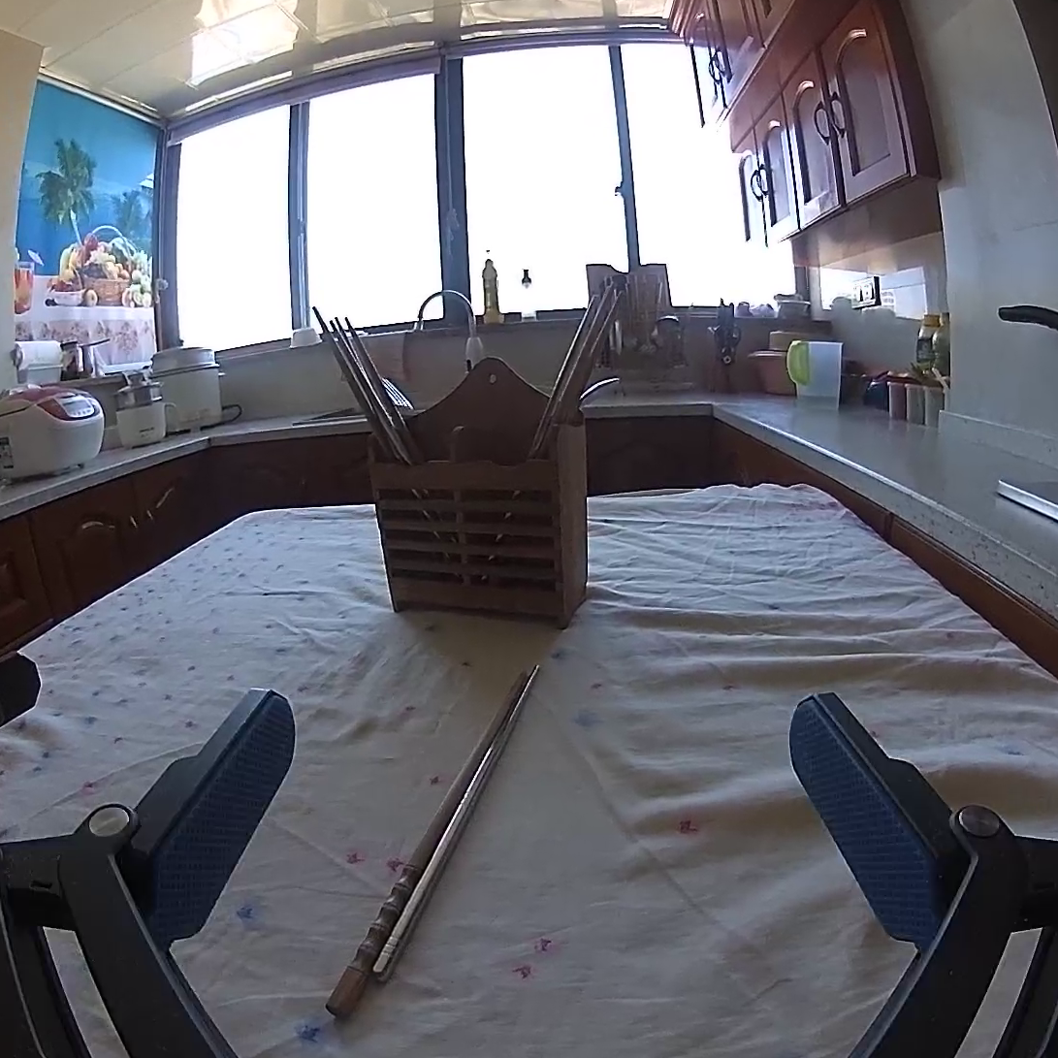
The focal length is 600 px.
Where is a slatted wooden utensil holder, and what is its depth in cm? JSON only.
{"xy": [479, 527], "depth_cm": 41.0}
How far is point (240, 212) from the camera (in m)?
2.07
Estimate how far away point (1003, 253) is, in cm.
61.3
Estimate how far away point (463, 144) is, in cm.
195.9
